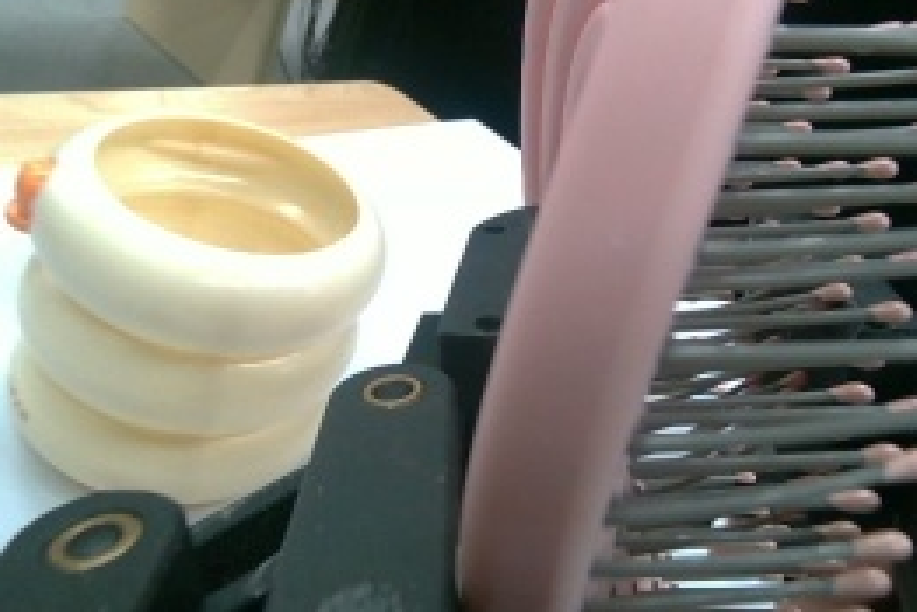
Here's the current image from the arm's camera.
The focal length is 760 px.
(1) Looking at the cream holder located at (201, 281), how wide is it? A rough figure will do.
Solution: 95 millimetres or so.
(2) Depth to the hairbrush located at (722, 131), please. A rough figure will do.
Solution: About 49 millimetres.
